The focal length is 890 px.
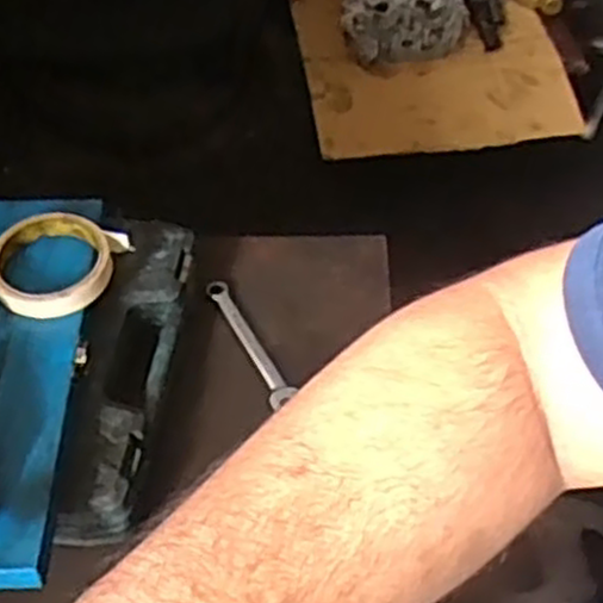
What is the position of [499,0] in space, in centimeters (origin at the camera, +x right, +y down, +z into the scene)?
(42.3, -64.1, 187.0)

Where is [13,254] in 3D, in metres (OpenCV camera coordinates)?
(-0.224, -0.037, 0.698)

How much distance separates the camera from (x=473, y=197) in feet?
7.76

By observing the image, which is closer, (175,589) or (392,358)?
(175,589)

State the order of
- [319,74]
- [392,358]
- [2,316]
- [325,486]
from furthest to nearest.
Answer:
[319,74], [2,316], [392,358], [325,486]

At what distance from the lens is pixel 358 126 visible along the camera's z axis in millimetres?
1743

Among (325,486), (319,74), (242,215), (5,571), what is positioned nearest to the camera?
(325,486)

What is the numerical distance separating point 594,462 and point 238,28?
2.19 meters

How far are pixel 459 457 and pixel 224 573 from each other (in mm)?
90

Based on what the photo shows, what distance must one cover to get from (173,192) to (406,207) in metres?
0.64

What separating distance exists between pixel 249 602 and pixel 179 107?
1.89 m

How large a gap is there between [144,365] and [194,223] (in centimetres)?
154.5

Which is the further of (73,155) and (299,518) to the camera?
(73,155)

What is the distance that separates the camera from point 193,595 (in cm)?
26.0

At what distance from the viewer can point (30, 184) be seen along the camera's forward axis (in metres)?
2.05

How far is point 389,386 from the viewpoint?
1.011 feet

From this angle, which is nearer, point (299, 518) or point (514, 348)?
point (299, 518)

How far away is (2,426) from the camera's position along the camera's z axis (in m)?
0.60

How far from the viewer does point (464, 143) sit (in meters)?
1.76

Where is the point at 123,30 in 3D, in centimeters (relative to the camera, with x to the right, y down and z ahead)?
(-42.2, -64.2, 209.2)

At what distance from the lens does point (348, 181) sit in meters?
2.29

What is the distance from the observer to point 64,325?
66.7 cm

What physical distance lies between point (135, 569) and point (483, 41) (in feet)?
5.67
